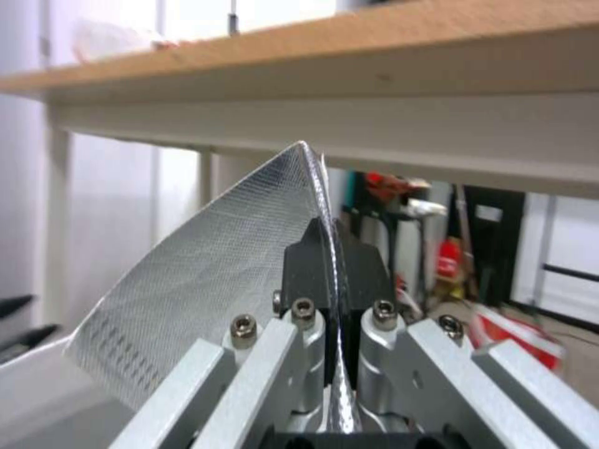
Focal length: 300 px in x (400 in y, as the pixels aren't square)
1. If you stretched a string from pixel (438, 268) straight to pixel (496, 297), how long would it be?
0.557 m
2. how far behind the table at (387, 81), depth-wise, is pixel (81, 232)?
0.957 m
3. Distance, pixel (551, 286) to pixel (543, 345)?
1.704 m
